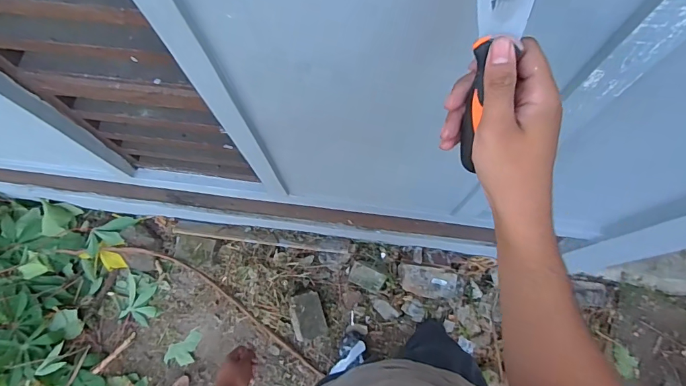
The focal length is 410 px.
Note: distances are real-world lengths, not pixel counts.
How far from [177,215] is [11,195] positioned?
0.681m

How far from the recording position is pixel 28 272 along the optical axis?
5.124 feet

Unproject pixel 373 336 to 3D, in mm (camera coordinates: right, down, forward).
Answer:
(113, 541, 1534)

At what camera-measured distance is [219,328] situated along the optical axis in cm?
155.3

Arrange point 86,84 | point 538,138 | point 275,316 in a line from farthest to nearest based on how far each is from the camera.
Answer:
point 275,316 > point 86,84 > point 538,138

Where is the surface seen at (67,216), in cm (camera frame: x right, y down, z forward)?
(-109.6, 9.3, 162.2)

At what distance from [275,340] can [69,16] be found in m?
1.262

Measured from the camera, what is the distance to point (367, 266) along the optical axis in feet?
4.979

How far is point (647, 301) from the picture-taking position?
154.7cm

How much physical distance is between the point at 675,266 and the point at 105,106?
1935 millimetres

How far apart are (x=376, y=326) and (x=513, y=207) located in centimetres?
132.0

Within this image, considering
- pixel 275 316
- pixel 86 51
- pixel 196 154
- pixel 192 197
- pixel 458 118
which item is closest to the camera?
pixel 458 118

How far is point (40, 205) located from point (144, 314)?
58.9 cm

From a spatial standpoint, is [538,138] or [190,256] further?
[190,256]

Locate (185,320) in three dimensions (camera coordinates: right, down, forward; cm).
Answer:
(-60.8, 49.1, 157.2)

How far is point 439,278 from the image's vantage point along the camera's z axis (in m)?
1.472

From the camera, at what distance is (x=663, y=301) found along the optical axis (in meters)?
1.551

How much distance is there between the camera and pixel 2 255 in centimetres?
155.6

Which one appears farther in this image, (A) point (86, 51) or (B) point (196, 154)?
(B) point (196, 154)

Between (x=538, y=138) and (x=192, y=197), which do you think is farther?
(x=192, y=197)

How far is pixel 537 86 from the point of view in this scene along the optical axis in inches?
11.67

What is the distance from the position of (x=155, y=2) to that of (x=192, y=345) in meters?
1.422

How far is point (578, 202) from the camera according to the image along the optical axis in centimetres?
97.1
